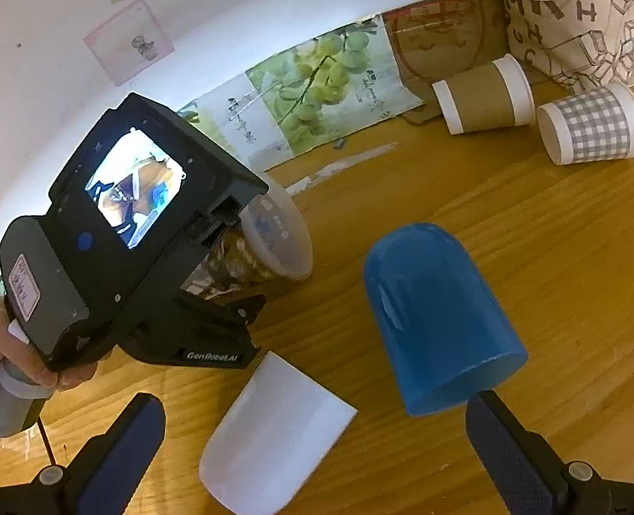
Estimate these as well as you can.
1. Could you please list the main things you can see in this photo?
There are several cups, a clear plastic container, a handheld device with a screen, and black gripper fingers, all on or above a wooden surface.
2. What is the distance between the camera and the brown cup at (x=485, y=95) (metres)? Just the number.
0.266
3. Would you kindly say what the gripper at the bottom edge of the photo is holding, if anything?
Nothing, its jaws are open
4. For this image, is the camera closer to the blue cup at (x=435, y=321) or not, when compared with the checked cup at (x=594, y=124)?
yep
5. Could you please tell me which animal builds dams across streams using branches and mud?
Beavers build dams across streams using branches and mud.
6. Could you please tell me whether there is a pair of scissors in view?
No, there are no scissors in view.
